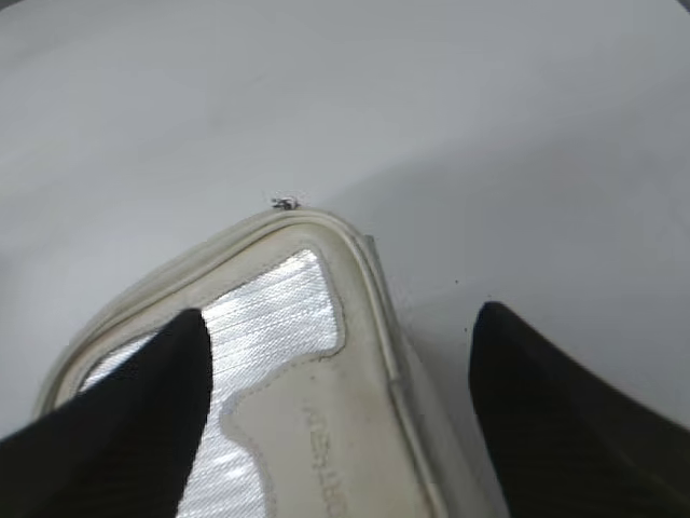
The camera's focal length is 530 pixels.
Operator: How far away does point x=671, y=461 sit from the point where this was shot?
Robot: It's 6.4 cm away.
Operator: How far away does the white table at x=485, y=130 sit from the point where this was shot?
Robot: It's 37.1 cm away.
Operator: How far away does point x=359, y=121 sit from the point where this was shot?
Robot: It's 40.4 cm away.
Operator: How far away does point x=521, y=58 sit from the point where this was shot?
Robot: It's 38.4 cm away.
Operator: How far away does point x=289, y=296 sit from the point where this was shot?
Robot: It's 19.1 cm away.
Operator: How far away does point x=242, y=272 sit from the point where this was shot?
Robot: It's 20.1 cm away.
